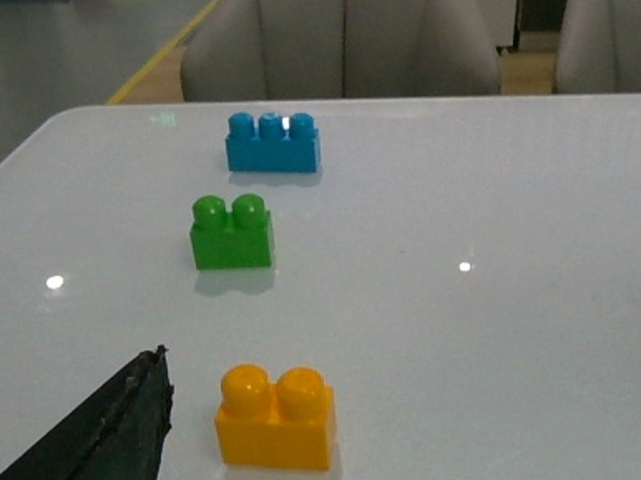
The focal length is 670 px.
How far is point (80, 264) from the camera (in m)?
0.576
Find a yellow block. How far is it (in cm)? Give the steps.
Location: (273, 417)
Endpoints: (217, 414), (334, 421)
Apparent span = sqrt((334 - 217)^2 + (421 - 414)^2) = 117 px
Actual span ≈ 6.7 cm
Distance from the camera = focal length * actual span / apparent span = 670 * 6.7 / 117 = 38.4 cm
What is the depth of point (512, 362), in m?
0.455
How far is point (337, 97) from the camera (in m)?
1.066
